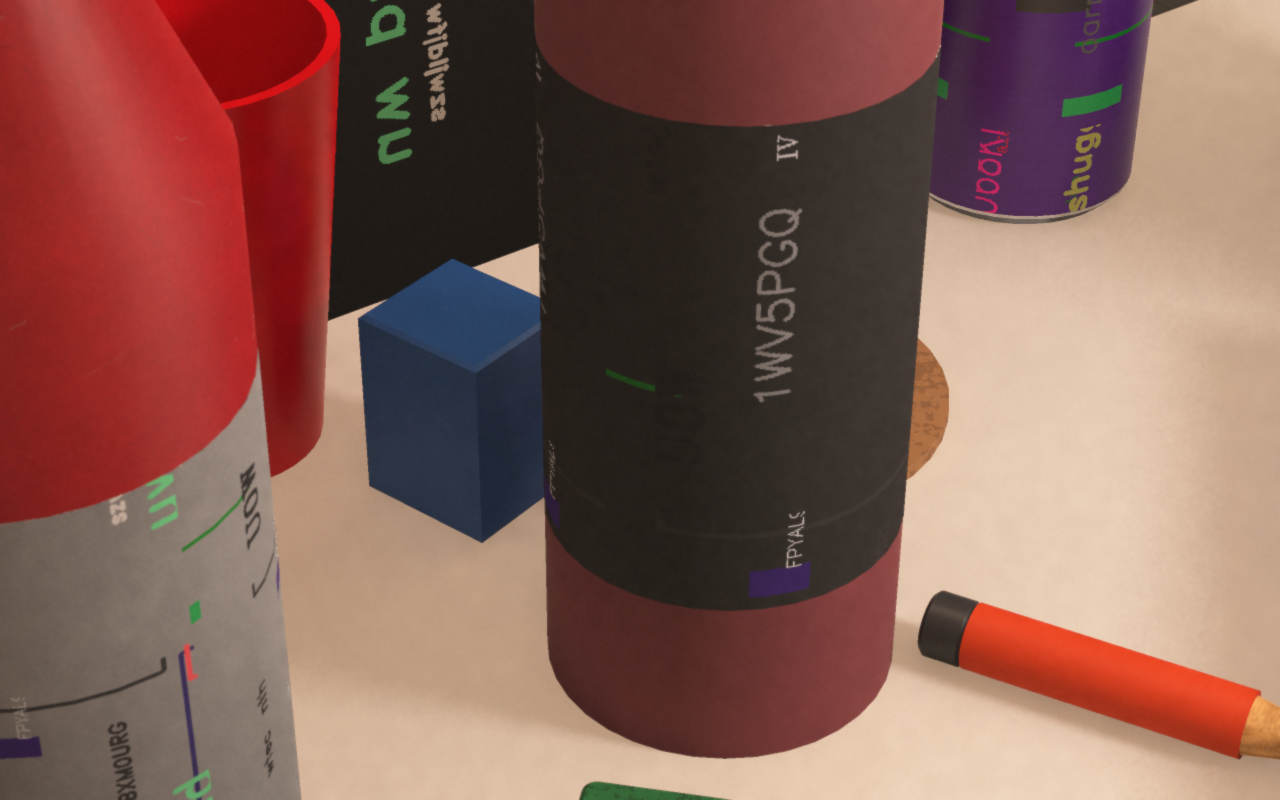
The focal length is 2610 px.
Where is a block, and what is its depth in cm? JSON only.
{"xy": [455, 398], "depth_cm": 58.2}
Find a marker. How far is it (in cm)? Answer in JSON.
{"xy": [1100, 677], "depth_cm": 54.6}
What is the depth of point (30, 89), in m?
0.341
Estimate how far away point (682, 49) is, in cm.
45.0
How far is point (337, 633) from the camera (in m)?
0.576
